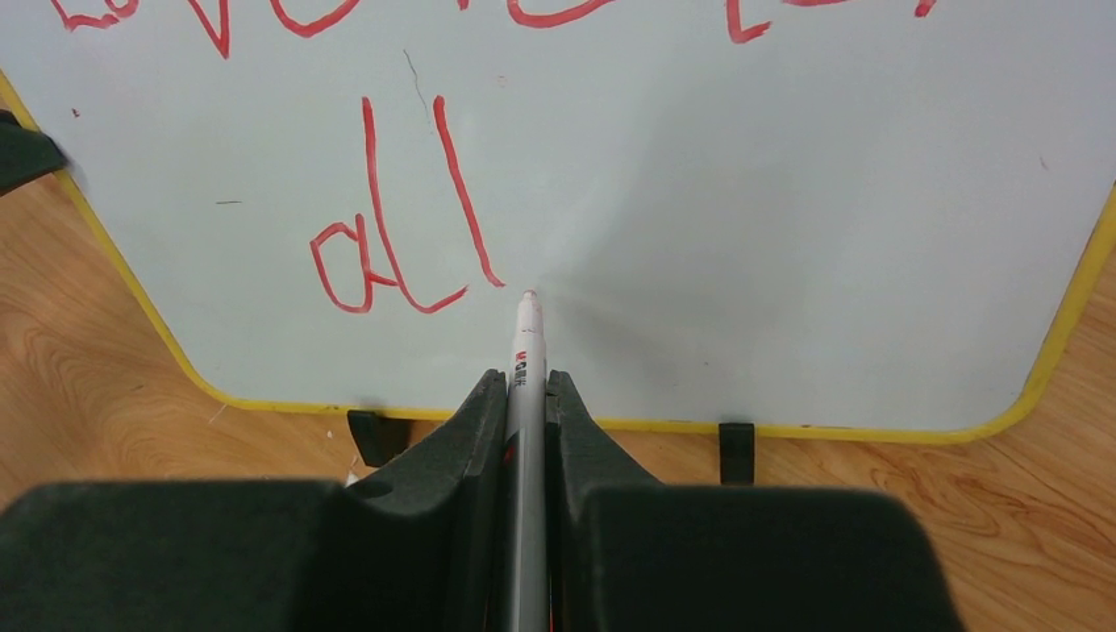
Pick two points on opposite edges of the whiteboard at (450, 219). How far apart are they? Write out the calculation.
Actual size ≈ 33.6 cm
Edge pixels: (96, 219), (1099, 219)
Apparent size = 1099 - 96 = 1003 px
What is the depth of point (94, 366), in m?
0.342
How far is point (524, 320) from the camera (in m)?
0.171
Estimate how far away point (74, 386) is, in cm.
34.1
